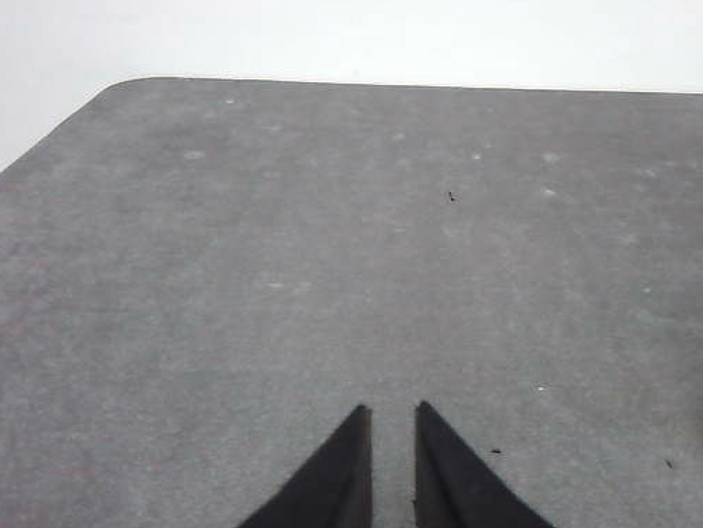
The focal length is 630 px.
Do you think the point at (340, 56) or the point at (475, 401) is closer to the camera?
point at (475, 401)
Depth reading at the point at (561, 243) in m? Just the number.
0.416
Estimate the distance that separates the point at (688, 488) and the point at (312, 64). Give it in m. Just the number.
0.579
The point at (99, 392) and the point at (312, 64): which is further from the camera?
point at (312, 64)
Estimate the true distance between the point at (475, 401) and the point at (340, 56). Give it in m. Just the number.
0.505
please estimate depth for the point at (688, 488)
Give it in m. Just the number.
0.248
How far does the camera sit from the point at (639, 192) in m? Just the number.
0.479
